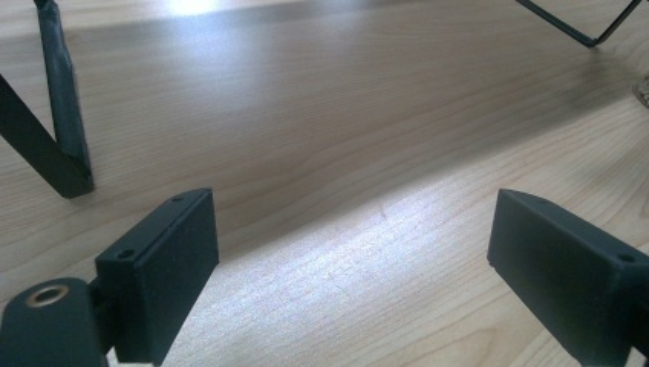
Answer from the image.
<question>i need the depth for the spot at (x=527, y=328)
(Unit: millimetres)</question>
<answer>approx. 130 mm</answer>
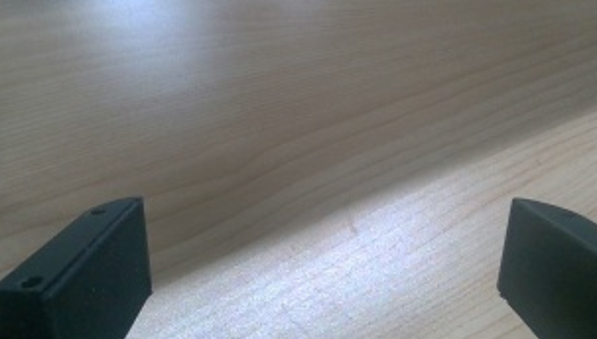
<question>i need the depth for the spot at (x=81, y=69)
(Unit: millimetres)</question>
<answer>approx. 186 mm</answer>
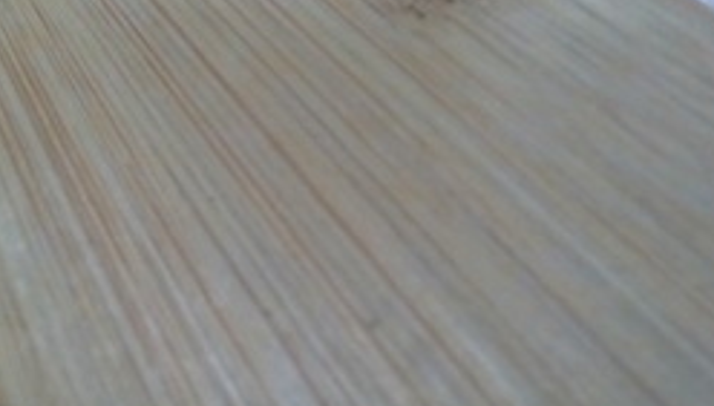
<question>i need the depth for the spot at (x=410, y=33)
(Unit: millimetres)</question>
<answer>approx. 87 mm</answer>
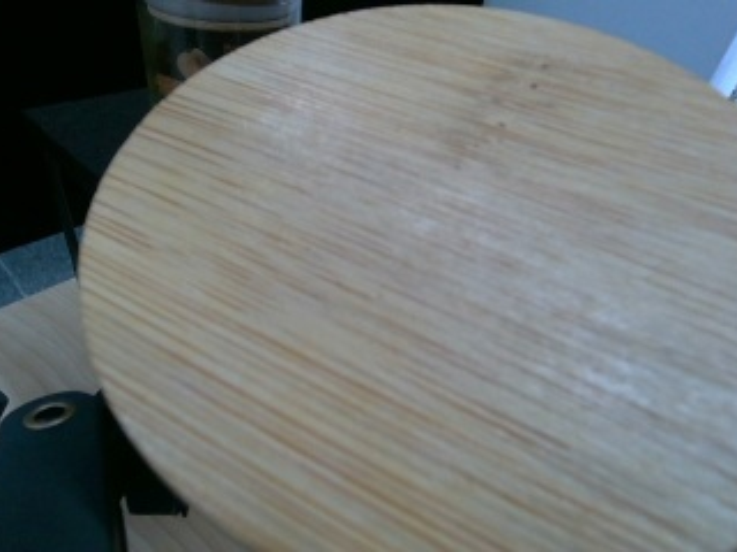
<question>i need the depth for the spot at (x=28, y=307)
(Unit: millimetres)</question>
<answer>approx. 419 mm</answer>
